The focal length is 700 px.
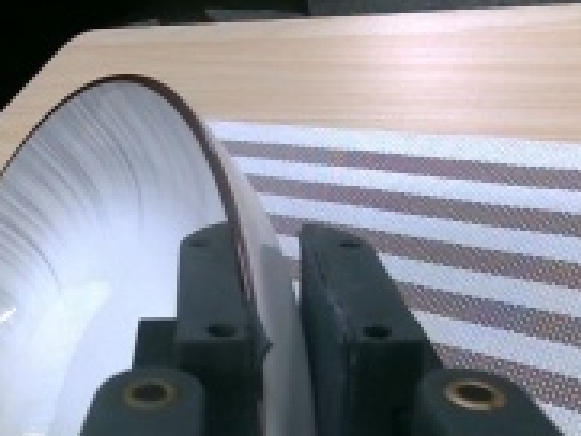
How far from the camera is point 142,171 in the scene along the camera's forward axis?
16.5 cm

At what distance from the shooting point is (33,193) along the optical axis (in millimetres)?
185

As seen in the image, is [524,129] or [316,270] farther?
[524,129]

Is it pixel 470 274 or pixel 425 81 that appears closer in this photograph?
pixel 470 274

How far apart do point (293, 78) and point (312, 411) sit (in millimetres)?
338

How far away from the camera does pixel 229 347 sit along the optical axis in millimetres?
75

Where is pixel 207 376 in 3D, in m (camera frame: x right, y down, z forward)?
(-0.009, 0.017, 0.075)

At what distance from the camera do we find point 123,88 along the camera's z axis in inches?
6.31

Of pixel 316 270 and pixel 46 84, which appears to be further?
pixel 46 84

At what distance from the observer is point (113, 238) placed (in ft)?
0.573

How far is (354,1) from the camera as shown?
1.738m

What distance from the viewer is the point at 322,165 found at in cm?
34.7

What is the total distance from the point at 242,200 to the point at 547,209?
0.676 ft

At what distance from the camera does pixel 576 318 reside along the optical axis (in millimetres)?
247

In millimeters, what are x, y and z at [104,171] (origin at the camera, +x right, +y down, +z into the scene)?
(-47, -12, 172)

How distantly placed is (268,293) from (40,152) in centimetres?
11.3

